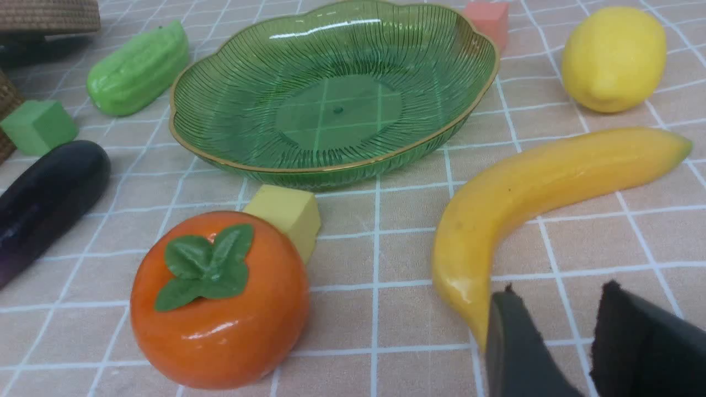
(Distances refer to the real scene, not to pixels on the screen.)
Question: How far is the spot at <28, 264> located from the spot at <401, 241>?
Answer: 0.242 m

Question: What's the 3D distance the spot at <589, 216> to the spot at <439, 241>?
Answer: 0.098 m

Question: Estimate the distance between the camera and the spot at <28, 264>.
Answer: 0.326 m

